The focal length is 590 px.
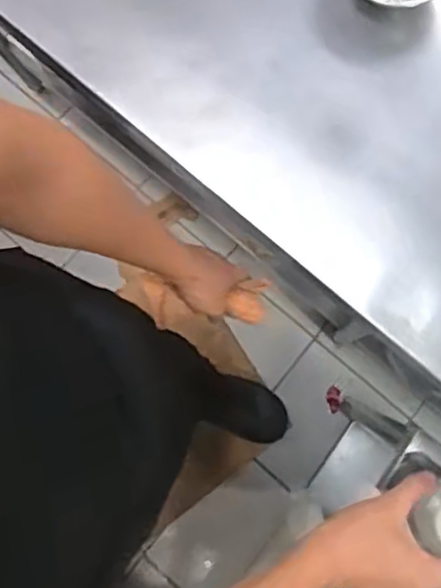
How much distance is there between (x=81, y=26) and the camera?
76.2 centimetres

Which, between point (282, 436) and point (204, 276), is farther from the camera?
point (282, 436)

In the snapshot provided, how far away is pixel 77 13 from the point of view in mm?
766

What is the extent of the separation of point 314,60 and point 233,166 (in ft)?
0.577

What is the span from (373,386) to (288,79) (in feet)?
3.061

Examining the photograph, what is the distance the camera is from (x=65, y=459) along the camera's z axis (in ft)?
2.144

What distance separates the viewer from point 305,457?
1488 mm

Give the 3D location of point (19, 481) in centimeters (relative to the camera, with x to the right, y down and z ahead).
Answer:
(-18.1, 16.6, 64.3)

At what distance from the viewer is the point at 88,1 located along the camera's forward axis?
0.765m

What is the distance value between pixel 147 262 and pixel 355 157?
12.02 inches

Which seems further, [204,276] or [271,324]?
[271,324]

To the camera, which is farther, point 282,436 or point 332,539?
point 282,436

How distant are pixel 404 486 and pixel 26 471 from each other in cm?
35.9

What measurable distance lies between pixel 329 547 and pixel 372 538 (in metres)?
0.041

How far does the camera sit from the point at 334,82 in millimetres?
716

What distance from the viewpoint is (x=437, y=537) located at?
54.0cm

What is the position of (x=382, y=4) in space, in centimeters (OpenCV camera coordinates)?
(20.9, -37.6, 69.0)

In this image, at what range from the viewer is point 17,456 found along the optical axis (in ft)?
2.113

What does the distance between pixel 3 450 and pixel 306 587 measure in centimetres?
31.5

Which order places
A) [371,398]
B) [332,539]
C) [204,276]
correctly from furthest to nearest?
[371,398]
[204,276]
[332,539]

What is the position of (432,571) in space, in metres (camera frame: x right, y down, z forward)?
(0.186, 0.230, 0.532)

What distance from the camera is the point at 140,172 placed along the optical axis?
70.1 centimetres

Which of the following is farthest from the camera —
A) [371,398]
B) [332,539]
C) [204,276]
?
[371,398]
